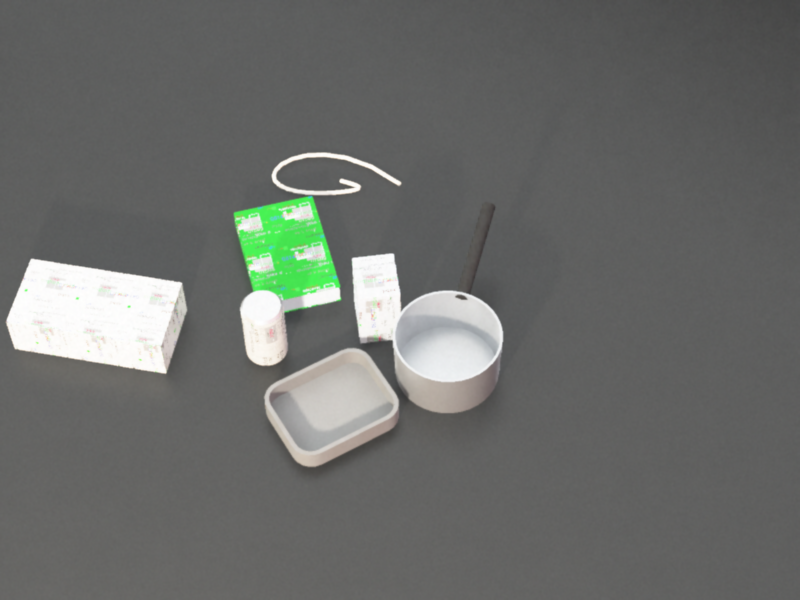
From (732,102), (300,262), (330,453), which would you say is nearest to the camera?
(330,453)

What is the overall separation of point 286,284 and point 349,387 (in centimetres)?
20.9

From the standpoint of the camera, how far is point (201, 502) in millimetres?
2710

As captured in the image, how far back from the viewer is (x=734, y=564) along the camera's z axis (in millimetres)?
2640

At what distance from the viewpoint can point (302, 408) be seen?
9.193ft

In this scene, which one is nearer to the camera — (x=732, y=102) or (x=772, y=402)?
(x=772, y=402)

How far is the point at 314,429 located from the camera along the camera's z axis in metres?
2.780

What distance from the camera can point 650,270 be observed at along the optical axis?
2.954 metres

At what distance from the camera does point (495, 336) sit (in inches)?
110.93

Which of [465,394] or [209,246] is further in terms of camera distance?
[209,246]

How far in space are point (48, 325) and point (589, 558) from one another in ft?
3.003

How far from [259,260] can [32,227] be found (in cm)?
40.5

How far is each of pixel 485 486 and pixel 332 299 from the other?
423 millimetres

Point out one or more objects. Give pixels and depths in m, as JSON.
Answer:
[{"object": "can", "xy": [264, 327], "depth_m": 2.762}]

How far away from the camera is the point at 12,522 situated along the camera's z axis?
8.839 ft

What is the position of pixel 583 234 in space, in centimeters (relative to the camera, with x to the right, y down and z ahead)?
(30.8, -11.0, 299.9)

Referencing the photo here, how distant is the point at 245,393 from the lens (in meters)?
2.823

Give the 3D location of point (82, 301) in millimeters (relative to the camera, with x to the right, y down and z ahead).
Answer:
(-504, 2, 2836)
